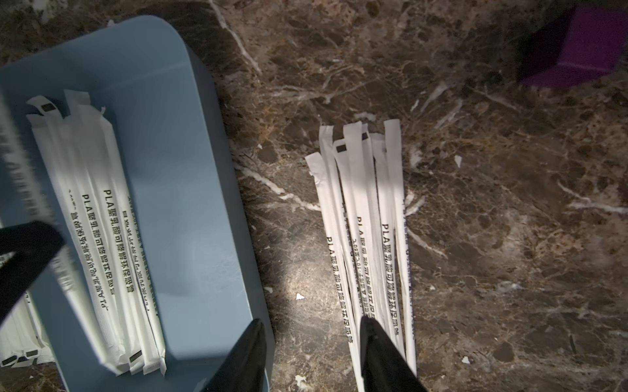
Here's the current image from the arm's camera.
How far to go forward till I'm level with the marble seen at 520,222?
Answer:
79 millimetres
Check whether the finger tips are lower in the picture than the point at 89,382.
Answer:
no
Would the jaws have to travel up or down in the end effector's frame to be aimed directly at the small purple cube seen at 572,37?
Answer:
up
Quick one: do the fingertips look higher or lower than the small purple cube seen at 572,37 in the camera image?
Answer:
lower
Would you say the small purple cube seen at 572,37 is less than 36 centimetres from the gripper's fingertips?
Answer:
yes
